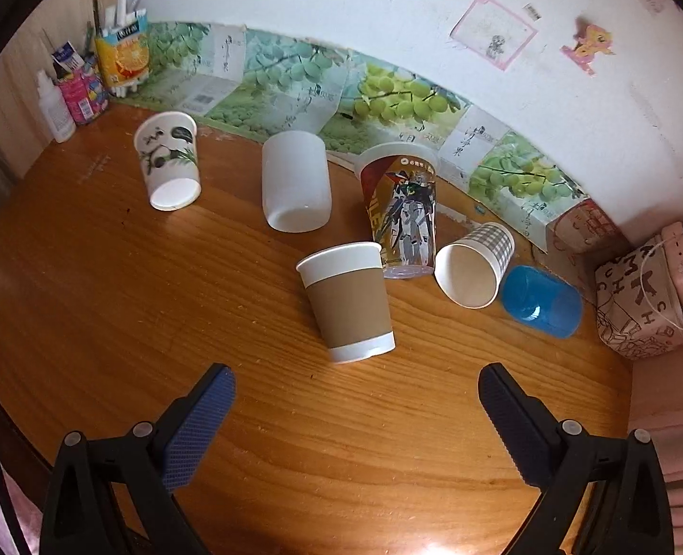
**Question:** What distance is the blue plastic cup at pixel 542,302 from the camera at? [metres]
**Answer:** It's roughly 0.272 metres from the lens.

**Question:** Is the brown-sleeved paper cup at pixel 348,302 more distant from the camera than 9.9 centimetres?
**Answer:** Yes.

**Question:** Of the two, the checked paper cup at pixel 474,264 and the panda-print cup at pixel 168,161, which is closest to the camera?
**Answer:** Closer: the panda-print cup

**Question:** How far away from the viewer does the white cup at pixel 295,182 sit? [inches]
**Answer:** I'd estimate 9.7 inches.

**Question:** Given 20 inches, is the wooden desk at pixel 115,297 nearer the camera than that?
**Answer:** Yes.

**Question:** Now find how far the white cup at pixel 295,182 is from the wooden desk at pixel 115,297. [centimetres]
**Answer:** Roughly 20.6 centimetres.

